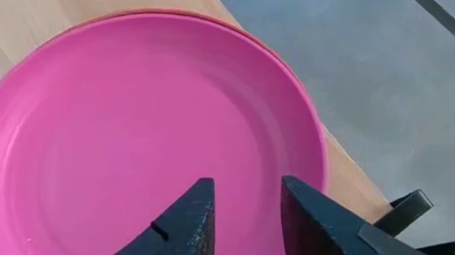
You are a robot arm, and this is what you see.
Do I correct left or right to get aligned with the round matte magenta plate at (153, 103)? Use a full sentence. With the gripper as reference, the round matte magenta plate sits to the left.
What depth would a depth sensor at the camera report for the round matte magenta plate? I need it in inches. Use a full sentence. Relative to the camera, the round matte magenta plate sits at a depth of 9.4 inches.
